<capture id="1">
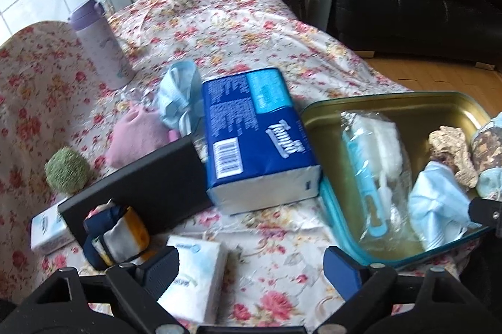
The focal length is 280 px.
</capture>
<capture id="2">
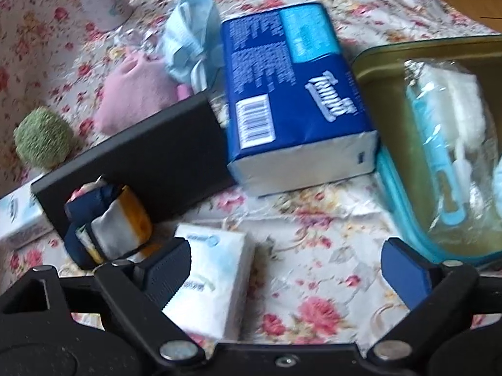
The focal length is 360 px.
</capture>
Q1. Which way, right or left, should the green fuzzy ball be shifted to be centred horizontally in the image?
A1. Right

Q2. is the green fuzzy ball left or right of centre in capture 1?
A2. Left

